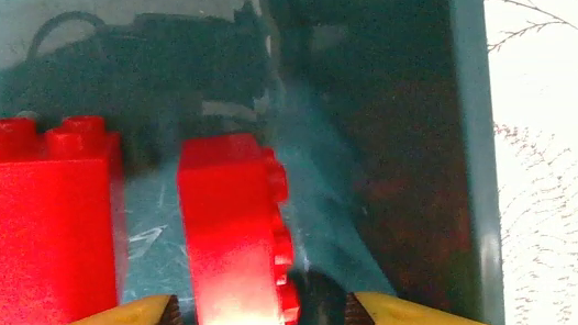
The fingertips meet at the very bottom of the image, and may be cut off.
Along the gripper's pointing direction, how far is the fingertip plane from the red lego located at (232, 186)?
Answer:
0.9 cm.
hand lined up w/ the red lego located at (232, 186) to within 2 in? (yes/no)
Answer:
Yes.
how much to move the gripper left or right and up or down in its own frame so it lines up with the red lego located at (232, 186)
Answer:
0.7 cm left / 2.7 cm up.
